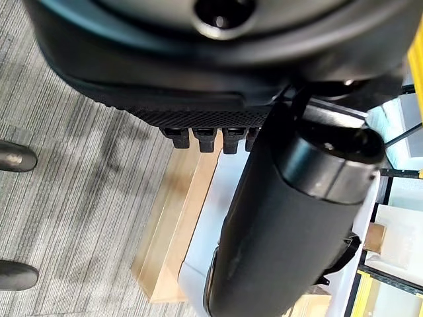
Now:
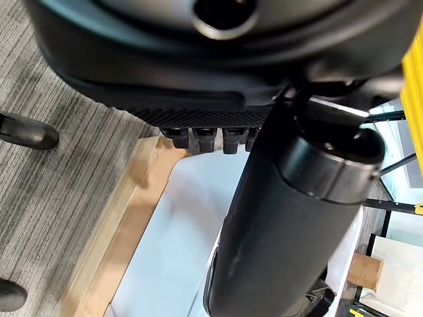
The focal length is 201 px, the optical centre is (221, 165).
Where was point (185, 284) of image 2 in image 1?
hidden
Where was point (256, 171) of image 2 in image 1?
on the gripper
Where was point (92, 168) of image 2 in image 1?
[148, 158]
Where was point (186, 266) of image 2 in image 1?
hidden
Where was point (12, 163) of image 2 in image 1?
[89, 158]
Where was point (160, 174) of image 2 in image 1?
[211, 158]
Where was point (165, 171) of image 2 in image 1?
[214, 156]
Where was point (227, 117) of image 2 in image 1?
on the gripper
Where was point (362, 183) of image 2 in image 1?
on the gripper
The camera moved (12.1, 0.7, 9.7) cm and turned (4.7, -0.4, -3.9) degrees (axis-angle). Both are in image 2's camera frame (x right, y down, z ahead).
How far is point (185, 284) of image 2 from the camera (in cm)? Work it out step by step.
Match in image 1: hidden, so can't triangulate
Estimated depth: about 29.2 cm
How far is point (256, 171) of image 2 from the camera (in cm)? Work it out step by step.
Match in image 1: it moves with the camera, so can't triangulate
Estimated depth: about 7.0 cm
